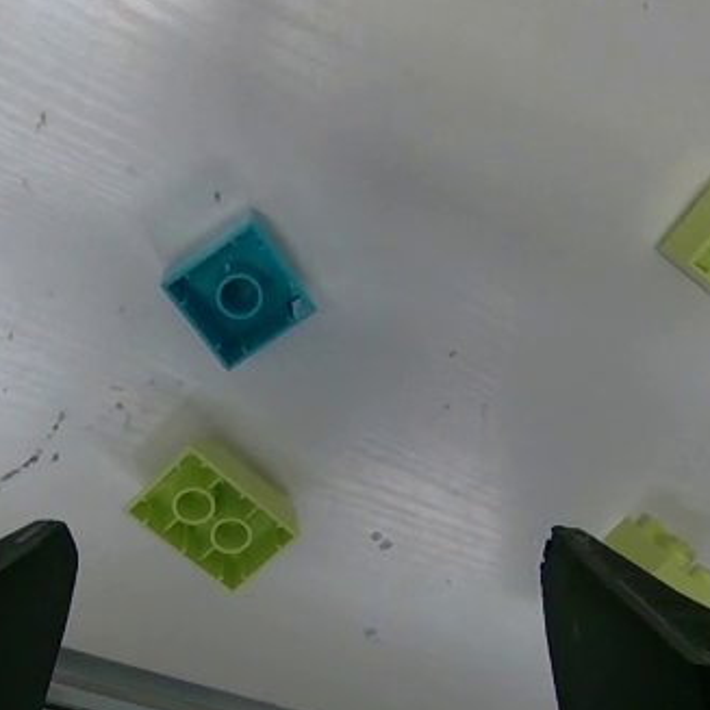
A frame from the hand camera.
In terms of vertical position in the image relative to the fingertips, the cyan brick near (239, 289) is further up.
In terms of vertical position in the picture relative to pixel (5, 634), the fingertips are further up.
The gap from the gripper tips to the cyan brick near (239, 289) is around 114 mm.
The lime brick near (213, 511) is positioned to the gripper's left.
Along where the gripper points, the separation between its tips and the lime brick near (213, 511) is 74 mm.
